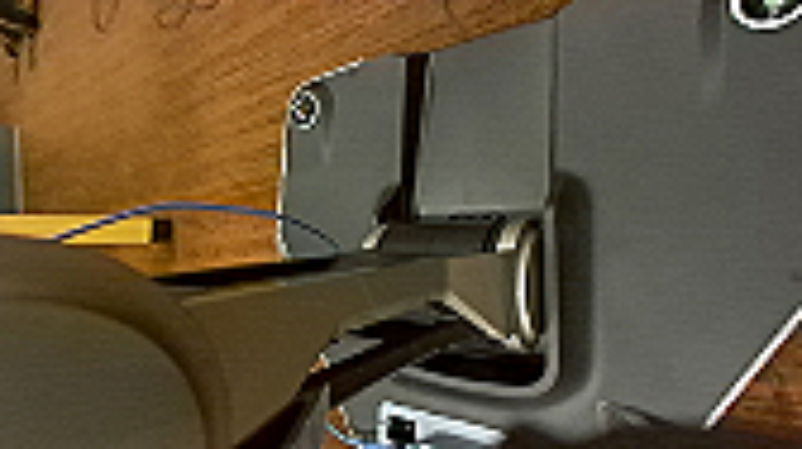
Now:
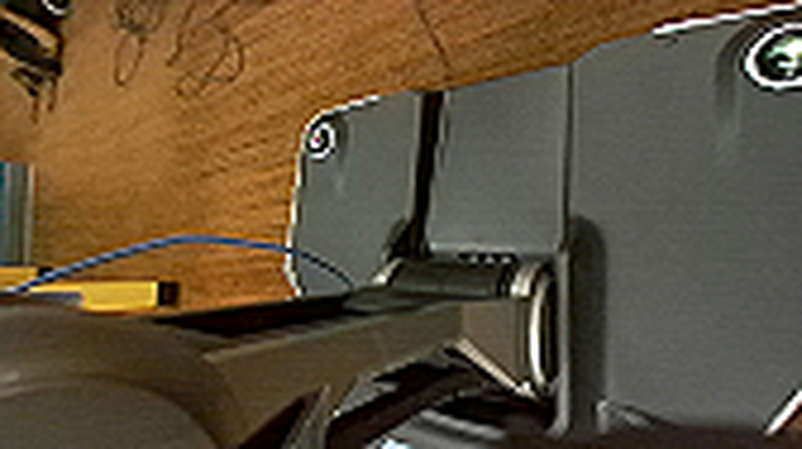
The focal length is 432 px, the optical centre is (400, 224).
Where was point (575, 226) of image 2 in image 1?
[560, 182]
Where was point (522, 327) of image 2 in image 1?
[509, 279]
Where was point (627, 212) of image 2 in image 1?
[613, 164]
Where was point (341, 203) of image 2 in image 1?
[329, 172]
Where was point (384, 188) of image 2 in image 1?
[371, 155]
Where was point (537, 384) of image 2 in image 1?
[526, 337]
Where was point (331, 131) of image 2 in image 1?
[317, 100]
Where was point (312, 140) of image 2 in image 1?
[298, 110]
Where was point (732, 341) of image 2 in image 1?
[719, 288]
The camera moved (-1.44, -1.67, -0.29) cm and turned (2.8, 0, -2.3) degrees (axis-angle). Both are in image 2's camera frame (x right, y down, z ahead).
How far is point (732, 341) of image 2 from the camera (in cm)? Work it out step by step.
In image 1: (719, 288)
Lens distortion: small
Corrected for the turn = (719, 288) rotated by (-2.8, 0, 2.3) degrees = (719, 323)
Parallax in y = 323 − 341 = -18 px
Pixels from centre = 323 − 224 = 99 px
Depth = (focal length × move down − pixels from centre × move ahead) ÷ parallax = (432 × (-1.67) − 99 × (-0.29)) ÷ (-18) = (-721.44 − (-28.71)) ÷ (-18) = -692.73 ÷ (-18) = 38.5 cm
